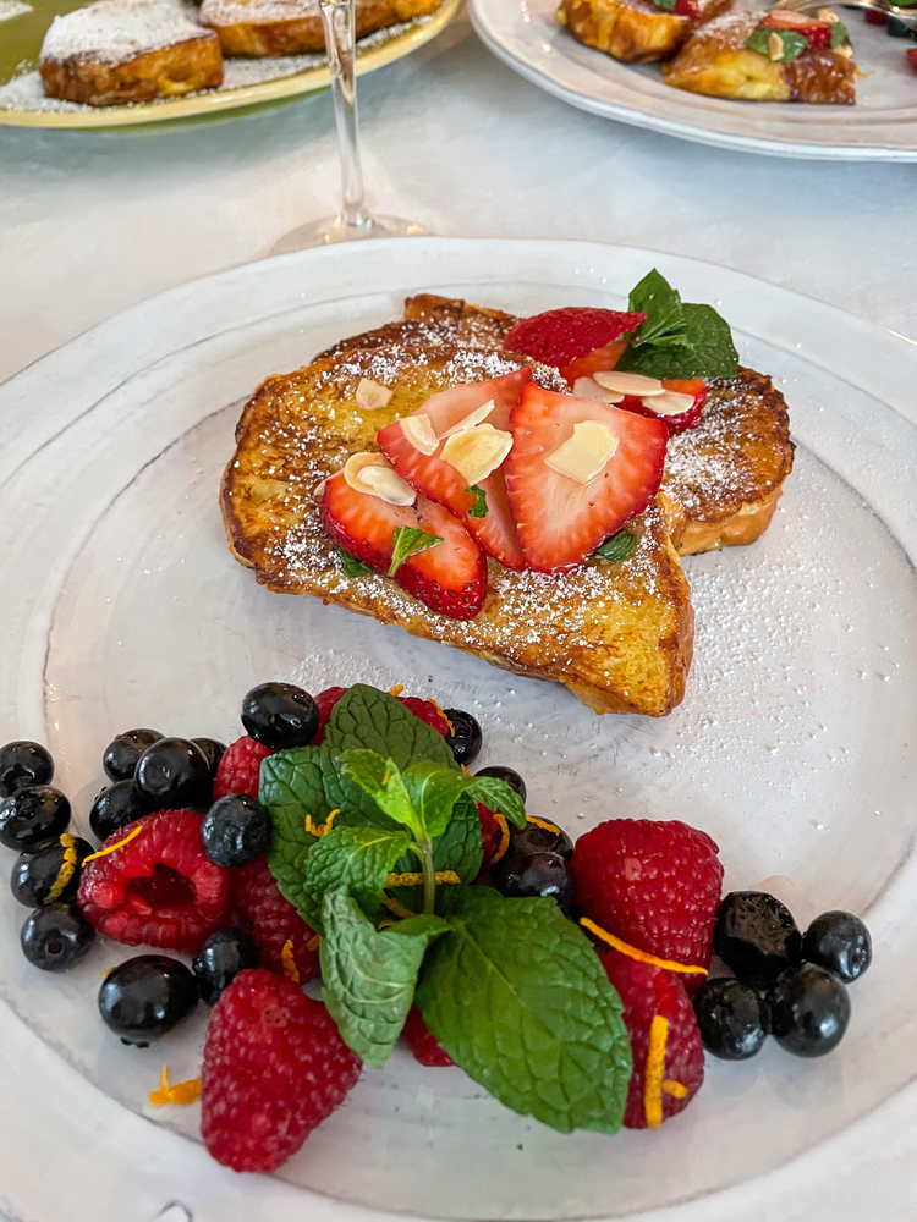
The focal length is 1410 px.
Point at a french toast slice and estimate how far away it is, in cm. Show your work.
Pixel: (519, 610)
Opposite edges: (243, 416), (684, 672)
Span in pixels = √((684 - 243)² + (672 - 416)²) = 510 px
Actual span ≈ 10.7 cm
Distance from the camera = focal length · actual span / span in pixels = 1410 · 10.7 / 510 = 29.6 cm
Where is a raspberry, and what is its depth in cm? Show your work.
Pixel: (269, 1071)
Opposite edges: (252, 1168), (286, 980)
Span in pixels = √((286 - 252)² + (1168 - 980)²) = 191 px
Actual span ≈ 3.0 cm
Distance from the camera = focal length · actual span / span in pixels = 1410 · 3.0 / 191 = 22.1 cm
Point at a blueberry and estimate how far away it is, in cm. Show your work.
Pixel: (147, 997)
Opposite edges: (104, 1019), (192, 974)
Span in pixels = √((192 - 104)² + (1019 - 974)²) = 99 px
Actual span ≈ 1.6 cm
Distance from the camera = focal length · actual span / span in pixels = 1410 · 1.6 / 99 = 22.8 cm
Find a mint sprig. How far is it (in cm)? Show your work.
Pixel: (676, 336)
Opposite edges: (630, 306), (736, 373)
Span in pixels = √((736 - 630)² + (373 - 306)²) = 125 px
Actual span ≈ 2.8 cm
Distance from the camera = focal length · actual span / span in pixels = 1410 · 2.8 / 125 = 31.6 cm
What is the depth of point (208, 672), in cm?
29.0
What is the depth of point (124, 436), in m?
0.33
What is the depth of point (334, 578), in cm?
29.8
